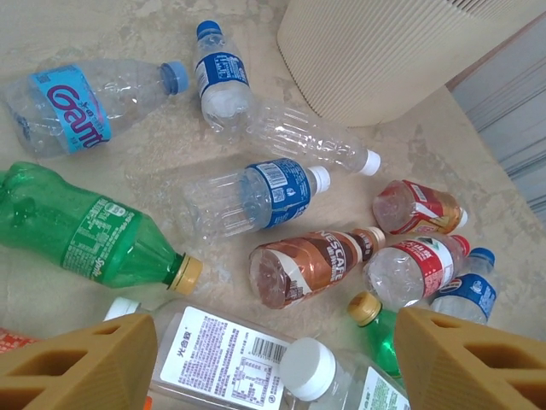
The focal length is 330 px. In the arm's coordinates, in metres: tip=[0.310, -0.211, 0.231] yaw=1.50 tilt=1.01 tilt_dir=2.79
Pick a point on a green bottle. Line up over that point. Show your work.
Green bottle: pixel (78, 231)
Going straight down, the gripper lands at: (173, 358)
Offset right in the picture ≈ -0.077 m
Offset up in the picture ≈ 0.075 m
Picture right, in the arm's axes = (cos(yaw), sin(yaw)) = (cos(1.50), sin(1.50)) = (0.071, 0.997)
Picture up, in the arm's axes = (-sin(yaw), cos(yaw)) = (-0.997, 0.071)
Move = offset right × picture right + offset up × picture up = -0.077 × (0.071, 0.997) + 0.075 × (-0.997, 0.071) = (-0.080, -0.071) m
Target = tip + move = (0.310, -0.211) + (-0.080, -0.071) = (0.230, -0.282) m
Distance to move = √((-0.080)² + (-0.071)²) = 0.107 m
Already lined up (within 0.02 m)? 0.107 ≥ 0.02, so no
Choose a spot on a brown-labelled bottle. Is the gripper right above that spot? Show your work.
Brown-labelled bottle: pixel (316, 264)
Going straight down, the gripper lands at: (173, 358)
Offset right in the picture ≈ 0.108 m
Offset up in the picture ≈ 0.077 m
Picture right, in the arm's axes = (cos(yaw), sin(yaw)) = (cos(1.50), sin(1.50)) = (0.071, 0.997)
Picture up, in the arm's axes = (-sin(yaw), cos(yaw)) = (-0.997, 0.071)
Move = offset right × picture right + offset up × picture up = 0.108 × (0.071, 0.997) + 0.077 × (-0.997, 0.071) = (-0.069, 0.113) m
Target = tip + move = (0.310, -0.211) + (-0.069, 0.113) = (0.241, -0.098) m
Distance to move = √((-0.069)² + 0.113²) = 0.132 m
Lined up (within 0.02 m)? 0.132 ≥ 0.02, so no
